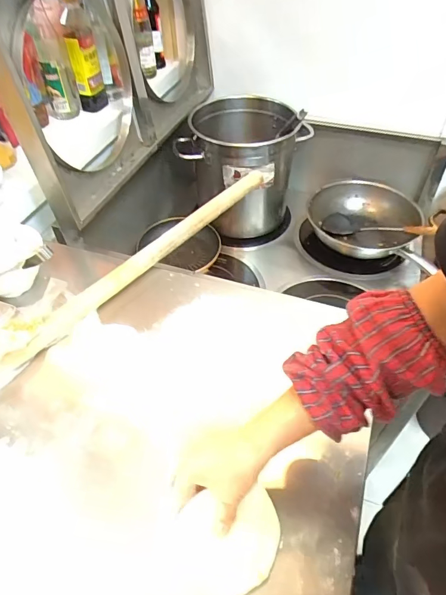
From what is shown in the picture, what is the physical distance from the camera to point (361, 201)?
1310 millimetres

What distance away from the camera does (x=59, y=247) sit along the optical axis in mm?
795

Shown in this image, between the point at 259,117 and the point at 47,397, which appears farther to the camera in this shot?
the point at 259,117

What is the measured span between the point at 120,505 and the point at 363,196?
3.771 feet

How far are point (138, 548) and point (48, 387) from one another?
0.246 metres

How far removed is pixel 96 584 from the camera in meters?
0.456

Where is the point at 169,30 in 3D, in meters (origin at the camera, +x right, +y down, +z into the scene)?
(-0.154, -0.772, 1.181)

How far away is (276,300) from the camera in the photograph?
72.8 centimetres

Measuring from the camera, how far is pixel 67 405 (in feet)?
1.855

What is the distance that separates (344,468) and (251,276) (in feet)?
2.505

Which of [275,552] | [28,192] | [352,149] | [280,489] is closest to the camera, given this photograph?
[275,552]

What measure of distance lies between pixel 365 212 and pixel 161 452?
3.455ft

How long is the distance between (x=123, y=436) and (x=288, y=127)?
2.942 feet

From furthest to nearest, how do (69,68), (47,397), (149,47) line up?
(149,47)
(69,68)
(47,397)

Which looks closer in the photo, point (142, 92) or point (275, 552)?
point (275, 552)

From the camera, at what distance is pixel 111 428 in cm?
55.2

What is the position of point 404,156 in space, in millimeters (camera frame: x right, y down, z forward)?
(548, -426, 1232)

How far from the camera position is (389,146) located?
3.973 ft

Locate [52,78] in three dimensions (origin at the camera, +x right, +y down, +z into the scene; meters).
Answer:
(-0.391, -0.501, 0.935)

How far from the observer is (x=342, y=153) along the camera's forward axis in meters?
1.227

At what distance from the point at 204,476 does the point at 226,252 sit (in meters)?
0.894

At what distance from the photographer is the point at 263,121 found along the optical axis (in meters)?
1.271

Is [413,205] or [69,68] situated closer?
[69,68]
